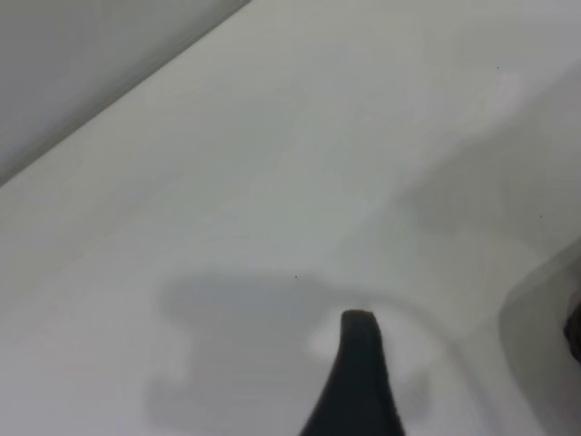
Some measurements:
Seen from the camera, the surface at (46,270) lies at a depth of 348 millimeters.
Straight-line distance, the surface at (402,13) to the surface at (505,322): 220 millimeters.
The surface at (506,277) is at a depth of 356 millimeters.
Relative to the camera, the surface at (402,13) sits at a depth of 390 millimeters.
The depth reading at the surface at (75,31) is 348 millimeters.
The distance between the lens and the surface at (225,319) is 345 millimeters.
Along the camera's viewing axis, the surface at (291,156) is 367 millimeters out.
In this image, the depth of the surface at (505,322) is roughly 350 millimeters.
